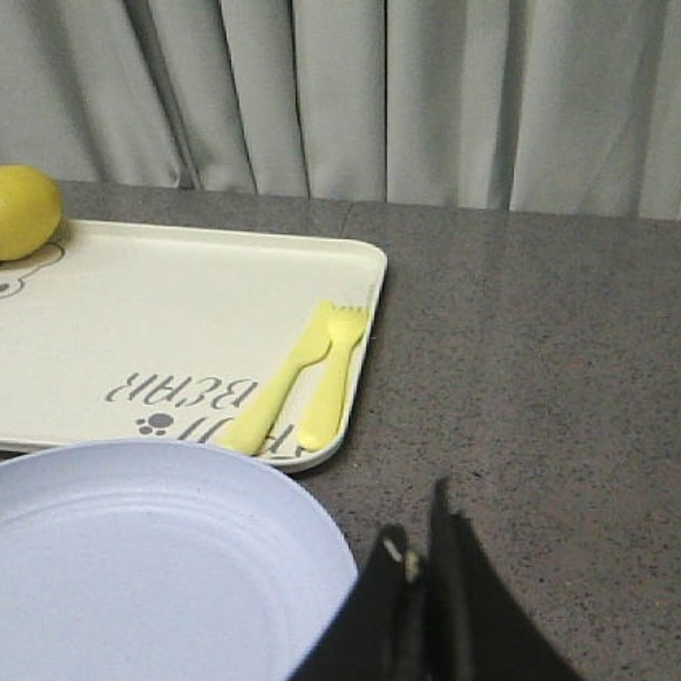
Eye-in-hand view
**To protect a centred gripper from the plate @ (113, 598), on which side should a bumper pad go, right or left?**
Left

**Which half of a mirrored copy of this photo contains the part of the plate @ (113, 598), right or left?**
Right

